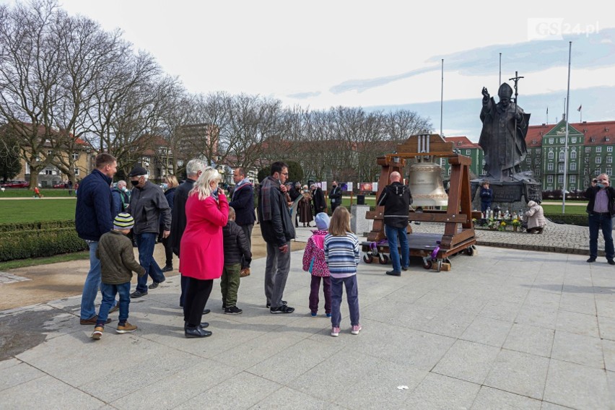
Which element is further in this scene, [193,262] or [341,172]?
[341,172]

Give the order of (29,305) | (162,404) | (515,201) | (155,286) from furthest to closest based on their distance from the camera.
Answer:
(515,201), (155,286), (29,305), (162,404)

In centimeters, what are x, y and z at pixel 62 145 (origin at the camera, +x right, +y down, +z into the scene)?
(-1960, -476, 3338)

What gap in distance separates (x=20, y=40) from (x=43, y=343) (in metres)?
30.0

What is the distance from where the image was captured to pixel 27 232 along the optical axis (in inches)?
360

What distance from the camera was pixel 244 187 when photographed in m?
5.96

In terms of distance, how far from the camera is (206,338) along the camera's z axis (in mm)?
4117

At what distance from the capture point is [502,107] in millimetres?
19750

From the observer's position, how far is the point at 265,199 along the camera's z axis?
4.85 meters

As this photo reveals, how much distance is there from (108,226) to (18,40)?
2939 centimetres

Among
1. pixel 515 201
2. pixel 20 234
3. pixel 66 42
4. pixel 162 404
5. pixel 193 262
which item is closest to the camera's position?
pixel 162 404

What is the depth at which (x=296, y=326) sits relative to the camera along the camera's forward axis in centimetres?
453

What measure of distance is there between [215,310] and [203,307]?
3.42 ft

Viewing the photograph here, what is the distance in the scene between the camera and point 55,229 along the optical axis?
9.69 metres

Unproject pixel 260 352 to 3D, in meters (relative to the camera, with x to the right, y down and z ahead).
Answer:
(-0.43, 1.33, 3.76)

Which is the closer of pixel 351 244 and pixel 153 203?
pixel 351 244

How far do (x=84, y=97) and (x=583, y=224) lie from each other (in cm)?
3190

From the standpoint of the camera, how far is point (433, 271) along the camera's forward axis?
7.44 m

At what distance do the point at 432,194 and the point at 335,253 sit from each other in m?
4.40

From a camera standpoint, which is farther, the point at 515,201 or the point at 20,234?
the point at 515,201

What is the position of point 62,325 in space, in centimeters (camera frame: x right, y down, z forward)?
(-266, 131, 452)

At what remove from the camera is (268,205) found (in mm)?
4848

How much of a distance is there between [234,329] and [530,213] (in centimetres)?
1249
